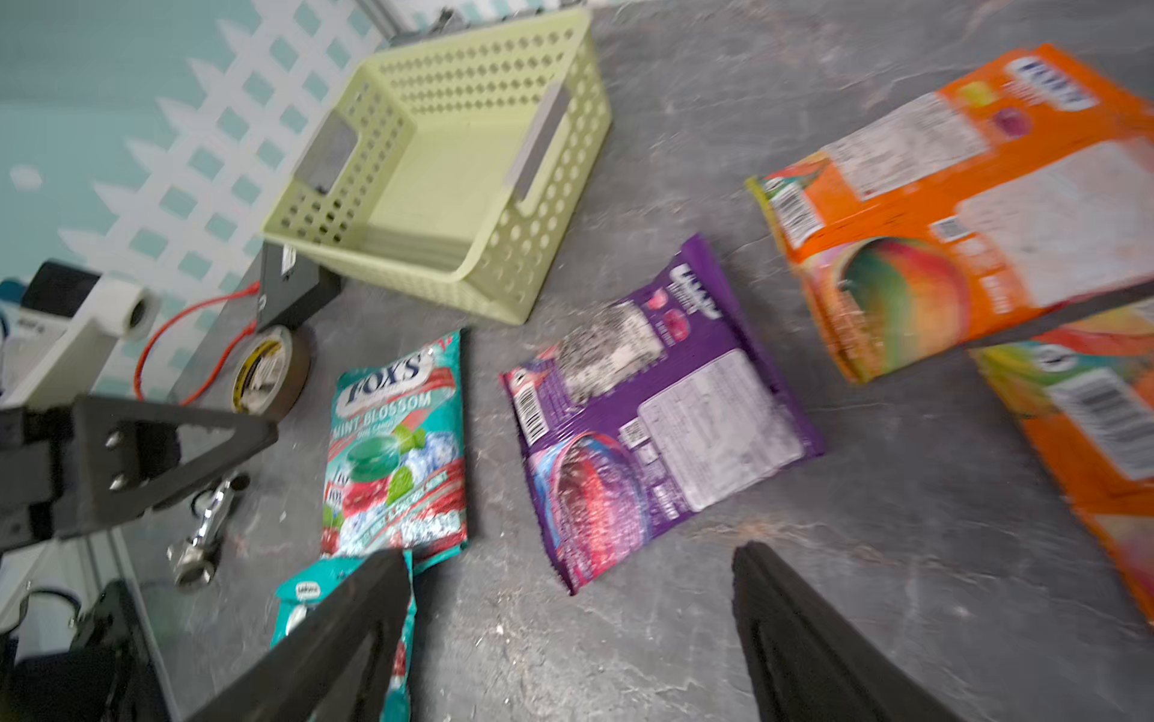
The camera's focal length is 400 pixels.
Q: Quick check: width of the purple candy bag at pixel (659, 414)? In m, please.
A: 0.151 metres
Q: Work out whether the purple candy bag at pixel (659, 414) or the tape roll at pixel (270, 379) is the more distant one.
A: The tape roll
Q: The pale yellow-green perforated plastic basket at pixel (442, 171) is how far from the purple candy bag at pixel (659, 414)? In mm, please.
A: 350 millimetres
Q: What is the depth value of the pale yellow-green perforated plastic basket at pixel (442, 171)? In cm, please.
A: 43.2 centimetres
